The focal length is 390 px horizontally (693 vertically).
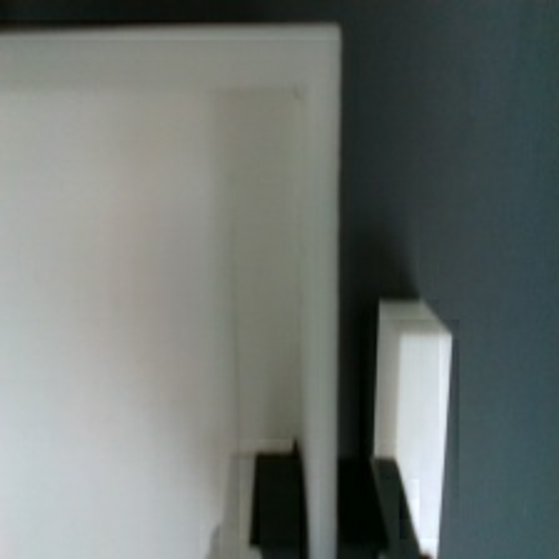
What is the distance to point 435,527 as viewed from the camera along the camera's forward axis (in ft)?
0.549

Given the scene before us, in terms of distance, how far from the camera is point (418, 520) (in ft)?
0.546

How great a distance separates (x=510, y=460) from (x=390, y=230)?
0.093 meters

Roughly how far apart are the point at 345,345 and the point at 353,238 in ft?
0.096

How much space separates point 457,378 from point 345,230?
0.229ft

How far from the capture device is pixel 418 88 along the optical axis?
17.3 cm

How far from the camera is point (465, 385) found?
193 mm

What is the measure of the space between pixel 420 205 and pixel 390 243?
1.6 cm

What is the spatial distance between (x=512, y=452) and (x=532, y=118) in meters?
0.092

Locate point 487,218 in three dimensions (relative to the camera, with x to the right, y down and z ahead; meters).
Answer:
(0.094, -0.015, 0.182)

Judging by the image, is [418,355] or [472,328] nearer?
[418,355]

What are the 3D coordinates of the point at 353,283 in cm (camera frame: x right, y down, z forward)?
(3.2, 0.2, 18.3)

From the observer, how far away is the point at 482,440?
19.7cm

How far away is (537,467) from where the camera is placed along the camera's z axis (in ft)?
0.657

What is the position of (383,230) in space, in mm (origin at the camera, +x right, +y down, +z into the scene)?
(46, -11, 181)

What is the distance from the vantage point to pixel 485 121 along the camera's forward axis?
0.579 ft

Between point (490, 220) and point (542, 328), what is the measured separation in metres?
0.042

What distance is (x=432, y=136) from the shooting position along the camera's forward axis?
17.6cm

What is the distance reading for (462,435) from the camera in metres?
0.196

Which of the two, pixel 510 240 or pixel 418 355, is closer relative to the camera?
pixel 418 355
